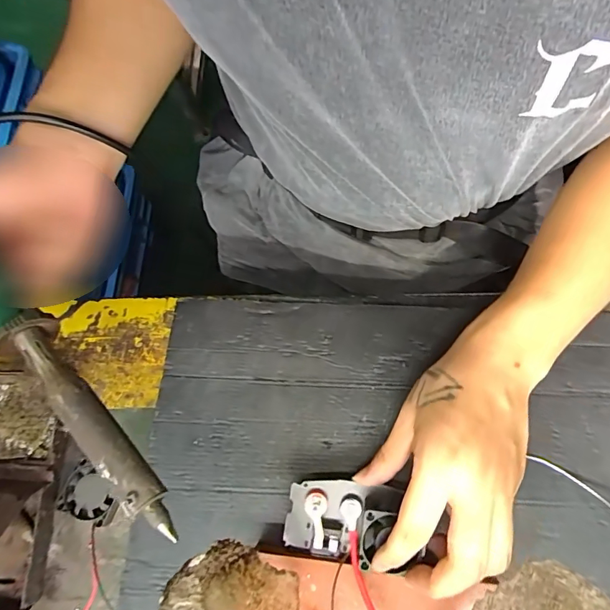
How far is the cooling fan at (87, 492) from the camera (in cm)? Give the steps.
Edges: (87, 459), (61, 511)
True size ≈ 4.3 cm
Apparent size = √((87 − 61)² + (511 − 459)²) = 58 px
Focal length ≈ 440 px
Distance = focal length × true size / apparent size = 440 × 4.3 / 58 = 32.6 cm
